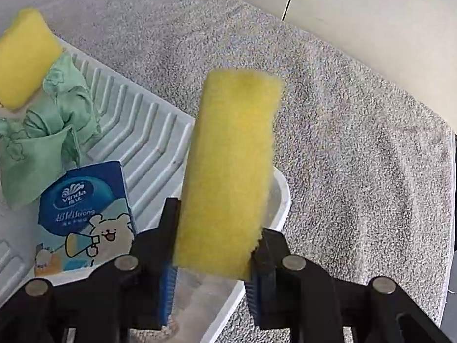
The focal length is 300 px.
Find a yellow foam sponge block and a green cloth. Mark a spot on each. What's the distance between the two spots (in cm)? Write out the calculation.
Yellow foam sponge block: at (232, 145), depth ≈ 8.8 cm
Green cloth: at (41, 145), depth ≈ 13.4 cm
Difference across the image ≈ 9.0 cm
Depth difference = 13.4 - 8.8 = 4.6 cm
Total distance = √(difference across the image² + depth difference²) = √(9.0² + 4.6²) = 10.1 cm
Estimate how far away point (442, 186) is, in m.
0.23
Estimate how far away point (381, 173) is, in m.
0.23
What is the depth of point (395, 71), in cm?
38.5
